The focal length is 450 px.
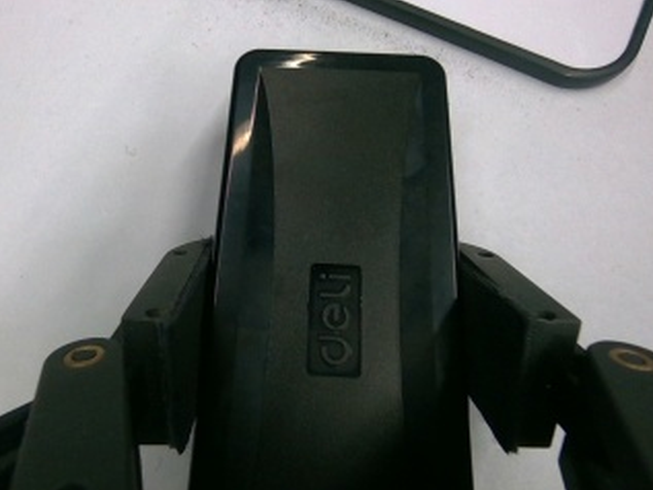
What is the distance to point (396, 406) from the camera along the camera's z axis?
75mm

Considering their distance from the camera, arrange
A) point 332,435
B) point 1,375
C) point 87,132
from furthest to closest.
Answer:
point 87,132, point 1,375, point 332,435

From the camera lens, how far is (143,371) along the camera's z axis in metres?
0.065

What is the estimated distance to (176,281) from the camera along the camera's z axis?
0.249 feet

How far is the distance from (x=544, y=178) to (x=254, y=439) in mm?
107

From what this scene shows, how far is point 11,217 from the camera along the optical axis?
4.64 inches

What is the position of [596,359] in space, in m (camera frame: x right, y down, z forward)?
(0.037, 0.016, 0.065)

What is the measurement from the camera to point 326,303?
0.078m

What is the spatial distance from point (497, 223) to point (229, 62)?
9.2 cm

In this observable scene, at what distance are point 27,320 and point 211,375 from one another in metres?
0.068

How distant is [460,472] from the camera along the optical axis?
0.244ft

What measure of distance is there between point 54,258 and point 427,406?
0.102 metres

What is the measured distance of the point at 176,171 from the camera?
0.125 metres

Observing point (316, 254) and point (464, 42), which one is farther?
point (464, 42)

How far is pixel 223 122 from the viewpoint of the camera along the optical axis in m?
0.130

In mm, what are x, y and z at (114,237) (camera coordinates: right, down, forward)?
(-58, -2, 118)

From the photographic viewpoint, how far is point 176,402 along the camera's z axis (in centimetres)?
6.7

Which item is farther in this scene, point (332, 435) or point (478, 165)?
point (478, 165)

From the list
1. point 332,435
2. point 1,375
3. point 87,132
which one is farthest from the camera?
point 87,132

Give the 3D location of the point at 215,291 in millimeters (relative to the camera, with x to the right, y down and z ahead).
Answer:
(-20, 8, 79)

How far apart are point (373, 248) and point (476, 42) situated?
92 mm

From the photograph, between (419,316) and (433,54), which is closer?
(419,316)
